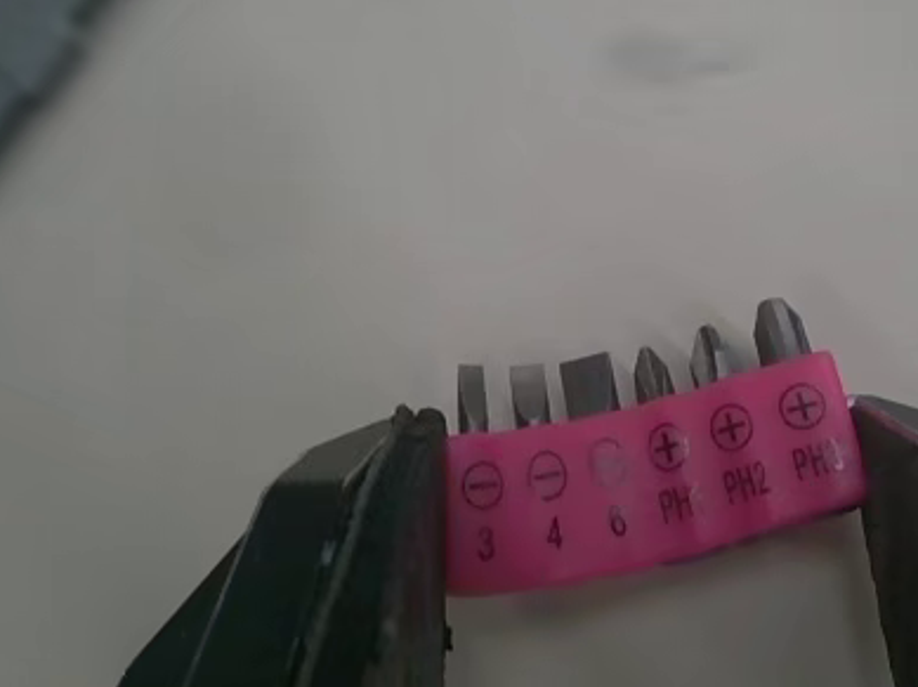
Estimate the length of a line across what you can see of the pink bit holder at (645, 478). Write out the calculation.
Real size ≈ 1.6 cm
Endpoints: (630, 409), (665, 563)
Apparent size = √((665 − 630)² + (563 − 409)²) = 158 px
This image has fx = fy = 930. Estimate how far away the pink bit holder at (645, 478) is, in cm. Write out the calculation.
Depth = focal length × real size / apparent size = 930 × 1.6 / 158 = 9.4 cm
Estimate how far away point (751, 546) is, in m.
0.10
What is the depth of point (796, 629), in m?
0.10
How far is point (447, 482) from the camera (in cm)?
9.4
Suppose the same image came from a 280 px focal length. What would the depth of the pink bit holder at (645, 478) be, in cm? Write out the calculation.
Depth = focal length × real size / apparent size = 280 × 1.6 / 158 = 2.8 cm
